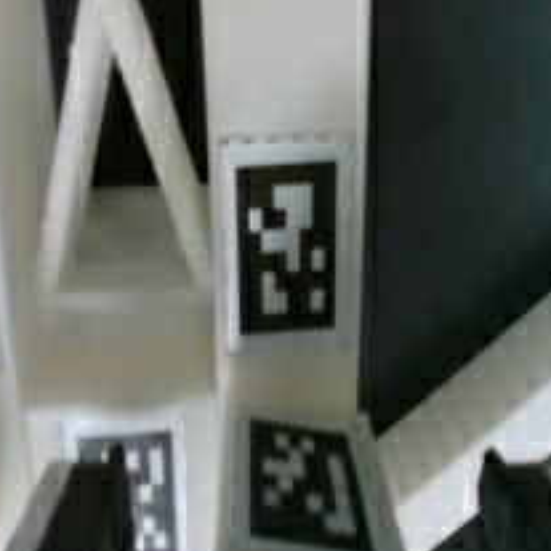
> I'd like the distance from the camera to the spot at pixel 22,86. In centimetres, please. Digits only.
8.9
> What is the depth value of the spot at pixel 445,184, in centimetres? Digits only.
18.6
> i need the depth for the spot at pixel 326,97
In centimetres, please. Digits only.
7.9
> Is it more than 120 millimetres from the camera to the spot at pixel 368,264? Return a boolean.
True
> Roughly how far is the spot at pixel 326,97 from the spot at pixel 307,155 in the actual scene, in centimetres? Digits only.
0.7
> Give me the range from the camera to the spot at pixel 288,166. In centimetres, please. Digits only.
8.1
